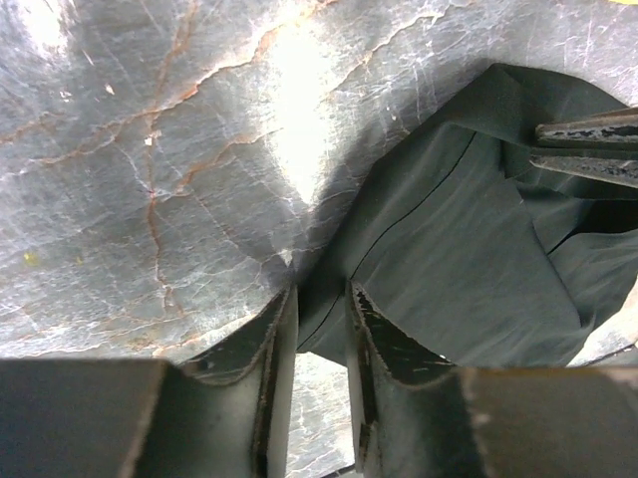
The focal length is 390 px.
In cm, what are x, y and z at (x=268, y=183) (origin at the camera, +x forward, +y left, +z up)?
(12.1, 1.7, 1.8)

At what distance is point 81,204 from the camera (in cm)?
10.3

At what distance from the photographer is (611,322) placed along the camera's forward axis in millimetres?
315

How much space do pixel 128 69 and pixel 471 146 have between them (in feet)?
0.355

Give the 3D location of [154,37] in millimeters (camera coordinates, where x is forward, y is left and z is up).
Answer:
(88, 39, 46)

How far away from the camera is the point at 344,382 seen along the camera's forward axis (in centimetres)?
20.9

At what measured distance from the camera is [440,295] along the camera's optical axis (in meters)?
0.188

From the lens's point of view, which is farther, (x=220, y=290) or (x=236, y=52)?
(x=220, y=290)

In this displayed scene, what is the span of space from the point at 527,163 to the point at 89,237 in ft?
0.496

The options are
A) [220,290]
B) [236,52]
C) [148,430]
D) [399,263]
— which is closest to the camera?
[148,430]

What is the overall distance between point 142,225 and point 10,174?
0.106ft

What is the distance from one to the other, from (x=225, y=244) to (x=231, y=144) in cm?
3.4

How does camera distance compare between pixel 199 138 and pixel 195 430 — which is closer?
pixel 195 430

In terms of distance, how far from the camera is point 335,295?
156 millimetres

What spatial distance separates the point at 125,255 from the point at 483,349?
0.683 ft

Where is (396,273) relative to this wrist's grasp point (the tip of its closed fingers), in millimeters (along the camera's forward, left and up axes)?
(17, -32, 5)

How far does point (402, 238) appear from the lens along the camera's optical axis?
0.505ft

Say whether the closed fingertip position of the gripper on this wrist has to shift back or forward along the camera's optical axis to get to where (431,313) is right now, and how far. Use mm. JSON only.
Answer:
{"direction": "forward", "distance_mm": 46}

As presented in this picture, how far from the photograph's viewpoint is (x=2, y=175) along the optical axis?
0.092 metres

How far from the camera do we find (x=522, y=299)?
213mm

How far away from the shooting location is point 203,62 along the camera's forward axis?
0.095 meters

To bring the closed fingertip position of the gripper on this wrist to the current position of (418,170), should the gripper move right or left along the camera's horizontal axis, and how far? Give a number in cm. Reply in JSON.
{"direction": "right", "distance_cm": 3.3}

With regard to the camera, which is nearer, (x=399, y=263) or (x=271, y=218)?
(x=271, y=218)

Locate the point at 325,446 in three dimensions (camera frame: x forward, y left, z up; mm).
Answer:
(245, -1, -130)

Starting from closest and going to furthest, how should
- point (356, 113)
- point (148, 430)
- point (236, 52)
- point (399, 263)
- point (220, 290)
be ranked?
point (148, 430) → point (236, 52) → point (356, 113) → point (220, 290) → point (399, 263)

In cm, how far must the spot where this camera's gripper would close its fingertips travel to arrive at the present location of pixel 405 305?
5.3
